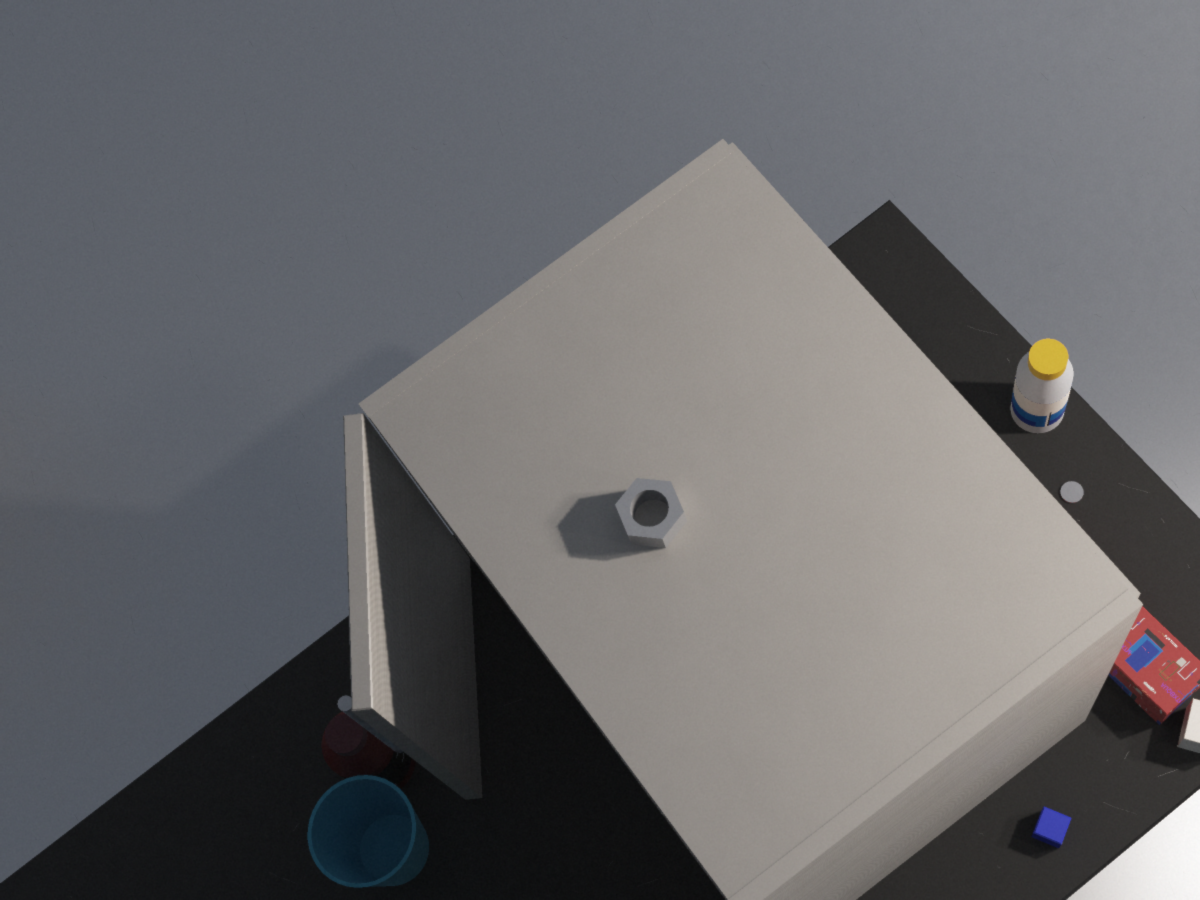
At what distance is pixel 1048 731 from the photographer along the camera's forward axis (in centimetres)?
135.8

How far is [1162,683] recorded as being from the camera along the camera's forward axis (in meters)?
1.42

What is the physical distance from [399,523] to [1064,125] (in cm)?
137.9

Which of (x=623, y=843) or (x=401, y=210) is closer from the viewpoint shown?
(x=623, y=843)

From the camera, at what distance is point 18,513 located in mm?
2415

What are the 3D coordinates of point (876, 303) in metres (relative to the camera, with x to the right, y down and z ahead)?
(0.182, -0.096, 1.226)

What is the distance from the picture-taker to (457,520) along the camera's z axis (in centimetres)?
121.7

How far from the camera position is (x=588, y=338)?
4.093 feet

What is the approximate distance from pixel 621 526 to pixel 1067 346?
1.24m

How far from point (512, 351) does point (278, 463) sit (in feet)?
3.91

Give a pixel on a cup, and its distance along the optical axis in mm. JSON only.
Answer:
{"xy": [367, 834], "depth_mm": 1506}

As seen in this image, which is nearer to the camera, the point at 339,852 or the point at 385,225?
the point at 339,852

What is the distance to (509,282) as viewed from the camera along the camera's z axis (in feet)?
7.96

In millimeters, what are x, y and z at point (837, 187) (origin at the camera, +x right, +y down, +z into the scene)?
(307, -339, 2406)

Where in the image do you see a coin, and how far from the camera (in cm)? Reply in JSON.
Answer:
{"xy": [1071, 492], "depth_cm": 152.1}

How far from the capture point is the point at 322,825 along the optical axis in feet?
4.71

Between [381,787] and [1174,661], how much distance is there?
0.62 m

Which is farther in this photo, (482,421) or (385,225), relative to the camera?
(385,225)

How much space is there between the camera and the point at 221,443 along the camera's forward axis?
2.41 meters
